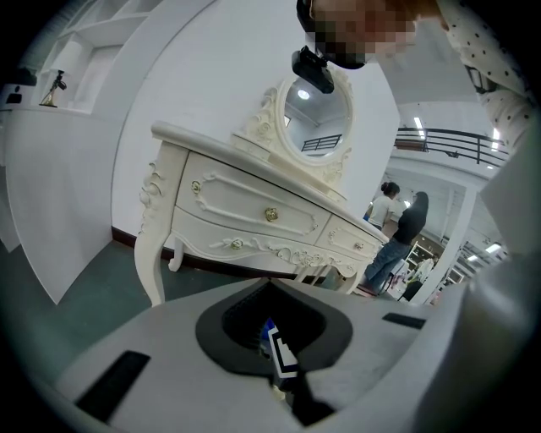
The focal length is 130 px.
Query: Check whether the distance from the camera to the spot at (239, 194) is below 10 cm. Reply YES or NO.
Result: NO
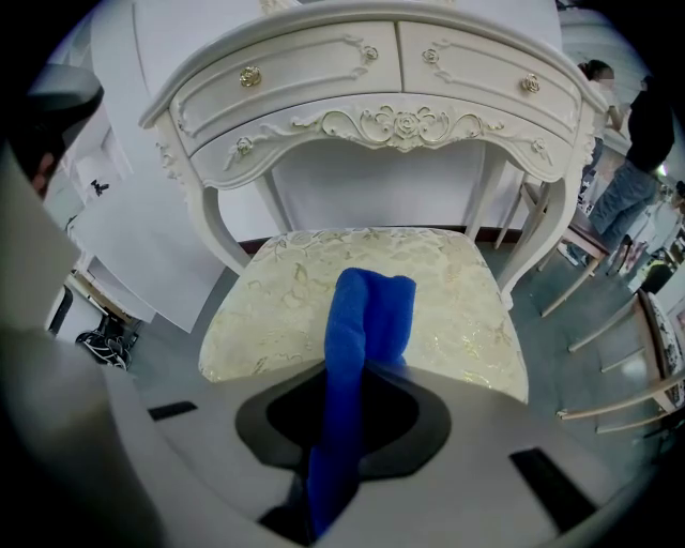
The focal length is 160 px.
Query: Check whether the distance from the camera to the spot at (345, 313) is below 4 cm. Reply YES or NO.
Result: NO
